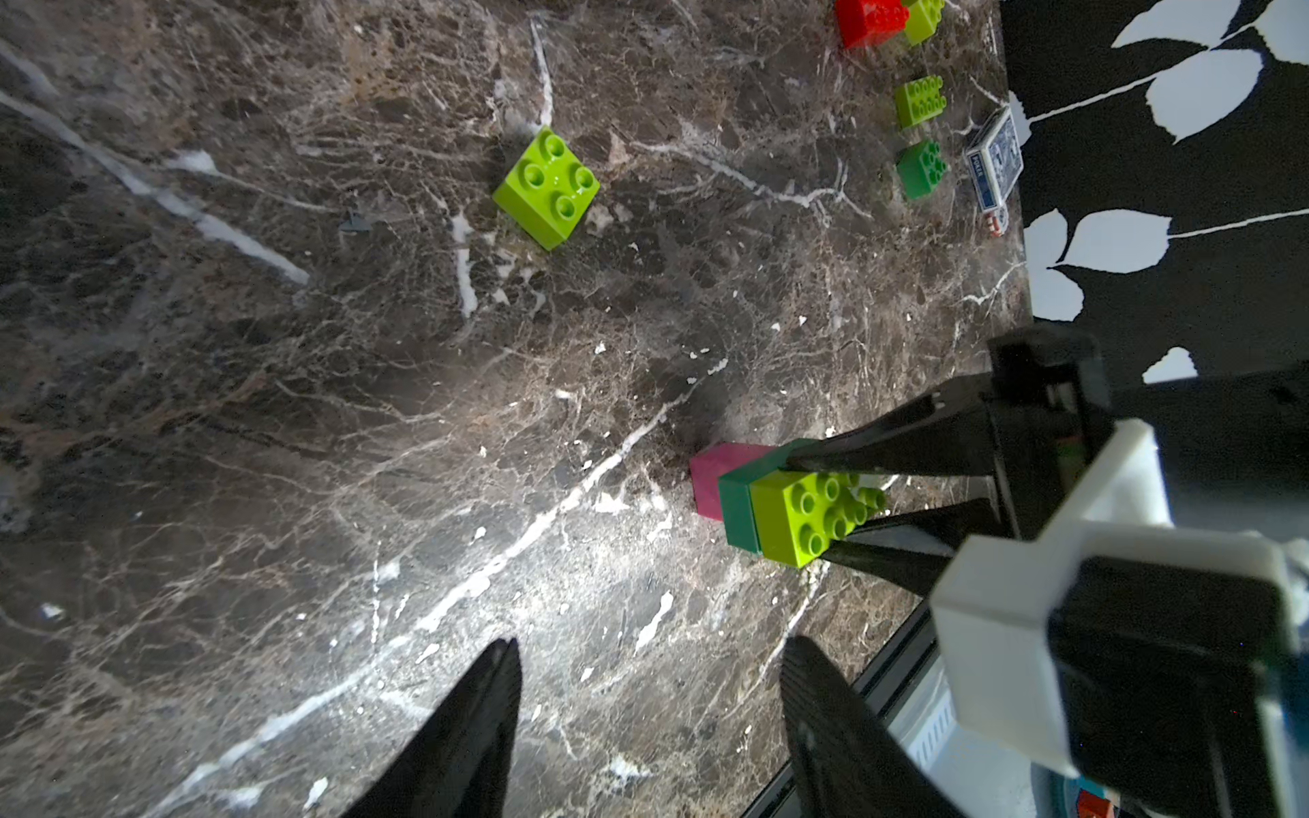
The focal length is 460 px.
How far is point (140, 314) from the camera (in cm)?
13.5
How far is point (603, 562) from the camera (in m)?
0.223
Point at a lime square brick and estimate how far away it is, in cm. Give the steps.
Pixel: (547, 186)
Edges: (520, 226), (577, 158)
Size in pixels = √((577 − 520)² + (226 − 158)²) = 89 px
Real size ≈ 3.7 cm
Distance from the camera = focal length × real size ÷ size in pixels = 460 × 3.7 ÷ 89 = 19.1 cm
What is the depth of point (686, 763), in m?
0.251
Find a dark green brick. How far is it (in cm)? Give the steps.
Pixel: (921, 168)
Edges: (911, 146), (930, 193)
Size in pixels = √((930 − 911)² + (193 − 146)²) = 51 px
Real size ≈ 4.1 cm
Distance from the camera = focal length × real size ÷ size in pixels = 460 × 4.1 ÷ 51 = 37.0 cm
